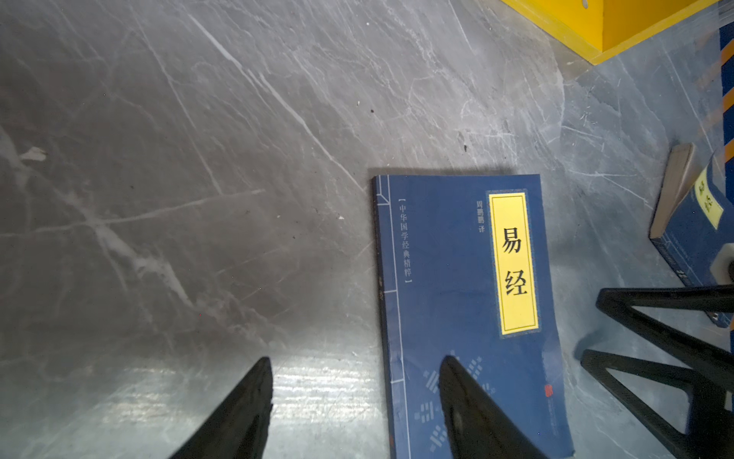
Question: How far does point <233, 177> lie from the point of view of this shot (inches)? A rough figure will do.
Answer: 5 inches.

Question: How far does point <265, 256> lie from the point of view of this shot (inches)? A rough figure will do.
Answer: 5 inches.

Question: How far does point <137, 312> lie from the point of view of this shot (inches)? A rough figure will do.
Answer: 5 inches.

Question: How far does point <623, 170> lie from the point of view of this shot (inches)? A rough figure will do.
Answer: 11 inches.

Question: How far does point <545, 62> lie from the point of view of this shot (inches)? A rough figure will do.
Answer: 9 inches.

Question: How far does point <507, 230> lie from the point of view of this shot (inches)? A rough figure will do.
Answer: 7 inches.

